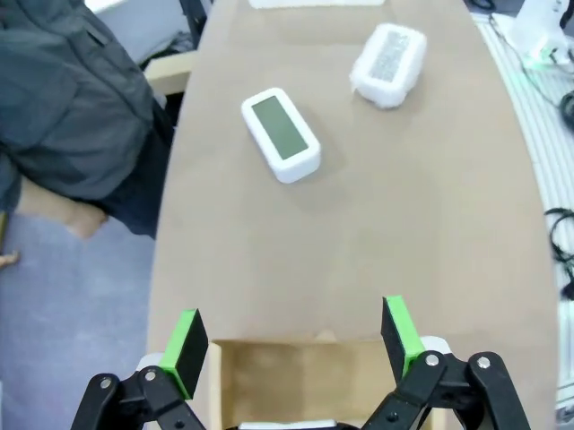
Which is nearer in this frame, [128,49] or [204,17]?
[204,17]

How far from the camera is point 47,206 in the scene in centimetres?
50.1

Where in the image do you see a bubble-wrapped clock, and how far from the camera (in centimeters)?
(387, 63), 44.6 centimeters

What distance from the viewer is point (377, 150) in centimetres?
46.3

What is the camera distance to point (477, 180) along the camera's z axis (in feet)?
1.413

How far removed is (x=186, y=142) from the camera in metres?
0.506

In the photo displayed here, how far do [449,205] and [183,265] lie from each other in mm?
386

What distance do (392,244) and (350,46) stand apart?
0.376 meters

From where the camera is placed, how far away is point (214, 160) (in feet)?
1.601

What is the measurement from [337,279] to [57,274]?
173.0 centimetres

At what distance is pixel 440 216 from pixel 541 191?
0.350 metres

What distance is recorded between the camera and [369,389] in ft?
1.173

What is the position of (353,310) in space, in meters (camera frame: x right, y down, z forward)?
(0.081, 0.114, 0.395)

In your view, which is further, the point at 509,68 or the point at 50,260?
the point at 50,260

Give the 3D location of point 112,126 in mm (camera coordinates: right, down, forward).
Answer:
(-326, -171, 522)

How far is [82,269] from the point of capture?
1463 millimetres

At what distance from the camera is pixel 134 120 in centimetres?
57.4

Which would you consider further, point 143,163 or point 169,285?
point 143,163
